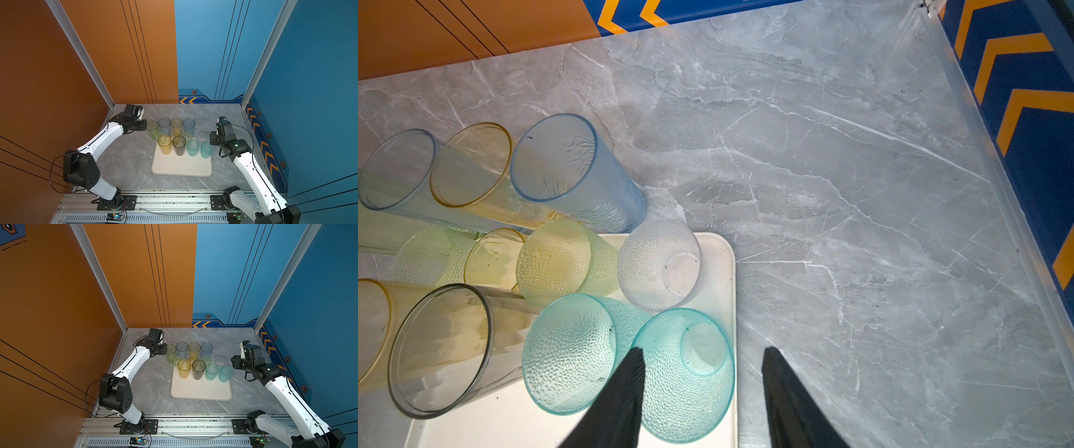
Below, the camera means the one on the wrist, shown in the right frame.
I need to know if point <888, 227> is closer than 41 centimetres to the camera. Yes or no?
Yes.
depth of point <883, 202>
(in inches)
The distance from the camera to point <883, 202> is 12.1 inches.
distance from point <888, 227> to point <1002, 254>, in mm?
The distance of point <888, 227> from point <1002, 254> is about 111 millimetres.
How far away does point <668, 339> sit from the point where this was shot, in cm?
Point <668, 339> appears at a camera distance of 19.1 centimetres.
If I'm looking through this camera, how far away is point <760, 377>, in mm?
Point <760, 377> is at a depth of 271 millimetres.
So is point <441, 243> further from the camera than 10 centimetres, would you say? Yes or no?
Yes.
